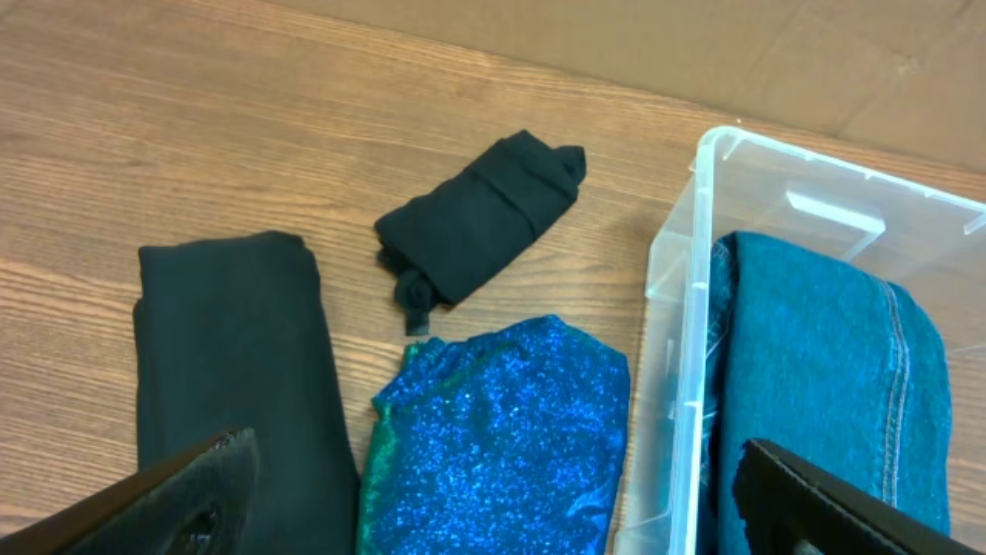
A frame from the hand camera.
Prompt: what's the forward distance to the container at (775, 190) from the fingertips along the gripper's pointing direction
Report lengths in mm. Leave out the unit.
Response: 340

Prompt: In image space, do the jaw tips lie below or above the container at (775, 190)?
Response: below

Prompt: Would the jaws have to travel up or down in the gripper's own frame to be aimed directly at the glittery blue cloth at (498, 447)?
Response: down

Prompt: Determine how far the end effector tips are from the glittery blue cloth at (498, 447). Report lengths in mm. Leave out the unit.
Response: 236

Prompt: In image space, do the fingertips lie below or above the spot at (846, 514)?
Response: above

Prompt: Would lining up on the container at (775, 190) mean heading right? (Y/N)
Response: Y

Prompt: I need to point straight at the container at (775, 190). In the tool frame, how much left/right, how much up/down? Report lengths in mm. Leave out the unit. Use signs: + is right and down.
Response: (236, 46)

